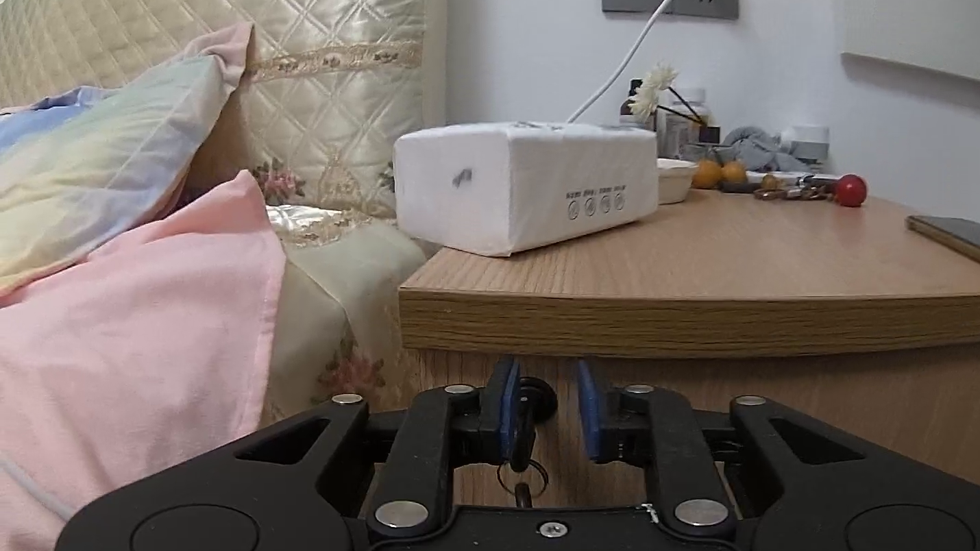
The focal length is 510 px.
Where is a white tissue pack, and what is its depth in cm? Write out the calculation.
Pixel: (504, 188)
Opposite edges: (523, 122), (529, 248)
Span in pixels = √((529 − 523)² + (248 − 122)²) = 126 px
Real span ≈ 5.6 cm
Depth = focal length × real span ÷ span in pixels = 510 × 5.6 ÷ 126 = 22.7 cm
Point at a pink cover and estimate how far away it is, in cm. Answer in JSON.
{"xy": [135, 358], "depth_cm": 16.6}
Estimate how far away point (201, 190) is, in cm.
49.5
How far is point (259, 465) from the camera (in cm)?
6.5
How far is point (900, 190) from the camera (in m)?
0.604
